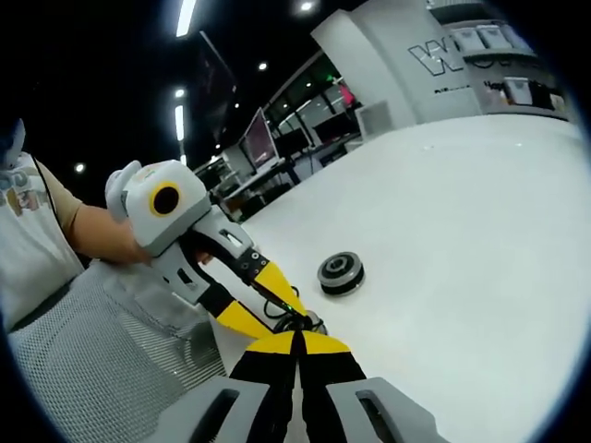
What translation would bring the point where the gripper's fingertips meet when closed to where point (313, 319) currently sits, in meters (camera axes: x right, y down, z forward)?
(0.007, 0.001, 0.007)

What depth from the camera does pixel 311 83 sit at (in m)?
2.815

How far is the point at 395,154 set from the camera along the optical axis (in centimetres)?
46.7

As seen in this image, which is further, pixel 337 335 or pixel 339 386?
pixel 337 335

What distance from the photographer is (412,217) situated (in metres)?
0.204

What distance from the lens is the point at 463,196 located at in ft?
0.578

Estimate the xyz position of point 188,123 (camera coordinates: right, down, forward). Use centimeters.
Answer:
(-193.8, -197.4, 265.2)

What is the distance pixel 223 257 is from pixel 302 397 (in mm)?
127

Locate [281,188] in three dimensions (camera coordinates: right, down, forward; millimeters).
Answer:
(-221, -596, 2496)

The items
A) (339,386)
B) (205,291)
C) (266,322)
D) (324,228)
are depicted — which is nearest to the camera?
(339,386)

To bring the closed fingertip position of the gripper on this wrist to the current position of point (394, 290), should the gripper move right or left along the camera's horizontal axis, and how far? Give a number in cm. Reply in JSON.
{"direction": "right", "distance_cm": 7.3}

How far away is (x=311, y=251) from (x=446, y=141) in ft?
1.577

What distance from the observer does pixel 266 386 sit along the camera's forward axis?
0.165 feet

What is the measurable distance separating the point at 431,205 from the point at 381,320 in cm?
16.5

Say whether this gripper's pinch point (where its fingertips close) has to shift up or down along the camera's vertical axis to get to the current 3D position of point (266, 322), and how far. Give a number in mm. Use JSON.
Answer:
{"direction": "down", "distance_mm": 27}

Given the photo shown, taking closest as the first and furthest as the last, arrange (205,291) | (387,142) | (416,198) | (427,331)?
(427,331), (205,291), (416,198), (387,142)

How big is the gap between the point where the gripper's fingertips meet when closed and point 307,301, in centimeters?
5.5

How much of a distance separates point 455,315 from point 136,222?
234mm

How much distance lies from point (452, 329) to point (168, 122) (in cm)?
364.0

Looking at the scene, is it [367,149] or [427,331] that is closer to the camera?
[427,331]

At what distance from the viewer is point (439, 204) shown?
19.3 centimetres

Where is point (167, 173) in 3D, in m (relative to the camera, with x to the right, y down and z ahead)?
(-0.101, -0.047, 0.121)

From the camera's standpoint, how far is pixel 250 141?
89.1 centimetres

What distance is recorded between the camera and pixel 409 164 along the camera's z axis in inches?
13.88

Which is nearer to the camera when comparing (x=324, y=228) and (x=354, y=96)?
(x=324, y=228)

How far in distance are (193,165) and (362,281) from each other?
5139 mm

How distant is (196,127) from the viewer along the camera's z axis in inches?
116.94
